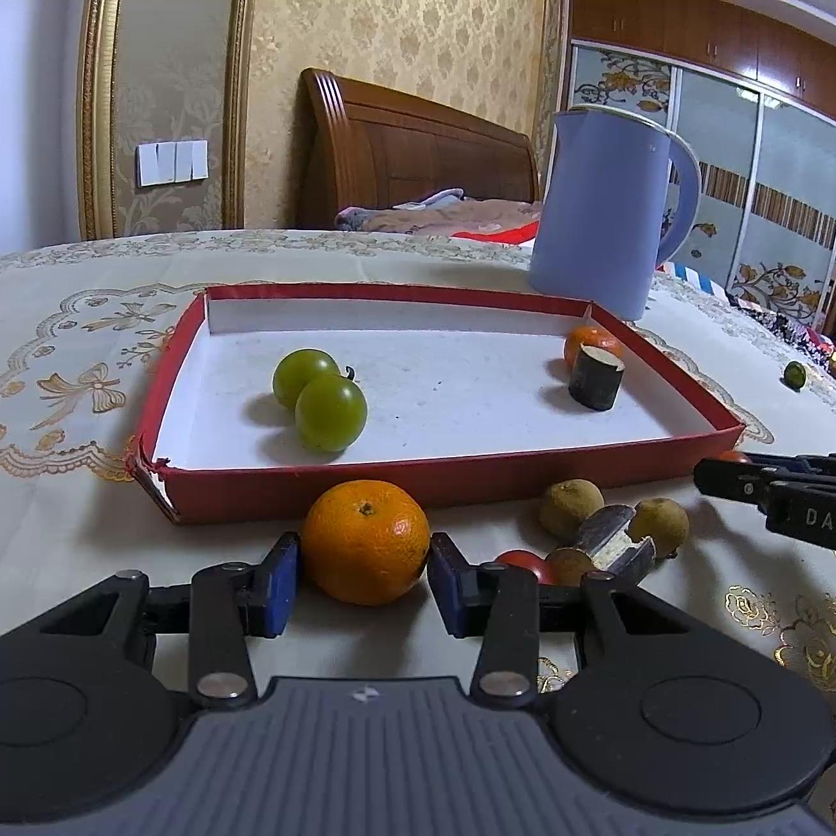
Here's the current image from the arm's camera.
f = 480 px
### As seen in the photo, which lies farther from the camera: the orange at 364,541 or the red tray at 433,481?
red tray

